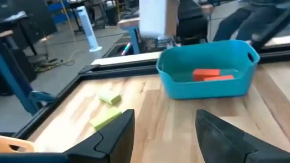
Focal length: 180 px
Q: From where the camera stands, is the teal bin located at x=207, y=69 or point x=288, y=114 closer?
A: It looks like point x=288, y=114 is nearer.
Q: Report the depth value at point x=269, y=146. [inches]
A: Maybe 2.4 in.
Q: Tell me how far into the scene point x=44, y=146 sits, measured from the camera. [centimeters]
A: Maybe 36.5 cm.
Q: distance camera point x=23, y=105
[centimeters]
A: It's roughly 168.7 cm from the lens.
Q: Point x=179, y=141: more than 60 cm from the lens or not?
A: no
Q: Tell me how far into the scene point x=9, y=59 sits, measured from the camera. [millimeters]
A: Looks like 1533 mm.
